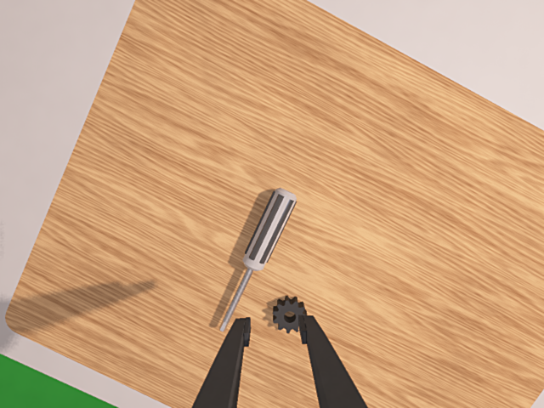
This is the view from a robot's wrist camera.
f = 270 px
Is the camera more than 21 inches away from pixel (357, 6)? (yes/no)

no

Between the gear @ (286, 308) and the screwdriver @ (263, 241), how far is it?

I get 2.8 inches.

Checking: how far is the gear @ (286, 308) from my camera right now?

About 10.2 inches.

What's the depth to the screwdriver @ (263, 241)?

The depth is 9.5 inches.

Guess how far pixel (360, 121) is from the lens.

Looks like 9.8 inches.

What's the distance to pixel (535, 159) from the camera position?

About 9.8 inches from the camera.

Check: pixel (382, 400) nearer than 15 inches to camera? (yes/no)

yes

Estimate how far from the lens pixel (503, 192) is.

Maybe 10.0 inches.

